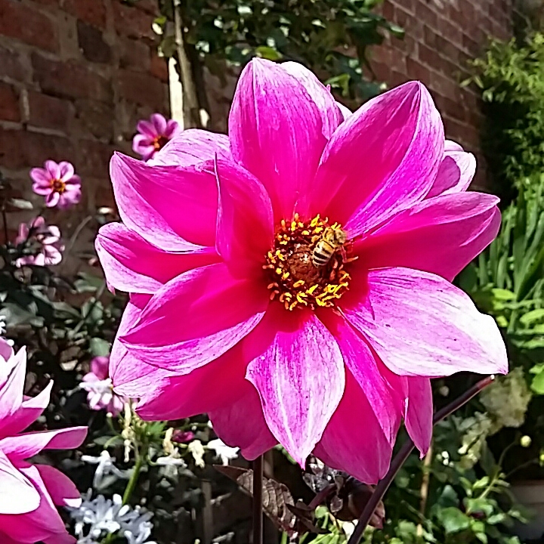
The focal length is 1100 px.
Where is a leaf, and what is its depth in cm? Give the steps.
Position in the image: (272, 500)
Endpoints: (214, 465), (319, 532)
Size in the image = √((319 − 214)² + (532 − 465)²) = 125 px
True size ≈ 4.3 cm
Depth = focal length × true size ÷ size in the image = 1100 × 4.3 ÷ 125 = 37.8 cm
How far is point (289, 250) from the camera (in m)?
0.33
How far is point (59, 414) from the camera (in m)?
0.72
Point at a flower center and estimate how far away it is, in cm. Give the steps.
Position in the image: (308, 264)
Endpoints: (292, 309), (318, 214)
Size in the image = √((318 − 292)² + (309 − 214)²) = 98 px
True size ≈ 2.9 cm
Depth = focal length × true size ÷ size in the image = 1100 × 2.9 ÷ 98 = 32.6 cm
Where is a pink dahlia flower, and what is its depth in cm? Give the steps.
Position in the image: (302, 270)
Endpoints: (121, 391), (471, 156)
Size in the image = √((471 − 121)² + (391 − 156)²) = 422 px
True size ≈ 12.0 cm
Depth = focal length × true size ÷ size in the image = 1100 × 12.0 ÷ 422 = 31.3 cm
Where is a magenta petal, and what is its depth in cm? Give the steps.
Position in the image: (425, 326)
Endpoints: (360, 300), (507, 360)
Size in the image = √((507 − 360)² + (360 − 300)²) = 159 px
True size ≈ 4.4 cm
Depth = focal length × true size ÷ size in the image = 1100 × 4.4 ÷ 159 = 30.4 cm
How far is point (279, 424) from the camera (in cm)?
29.4
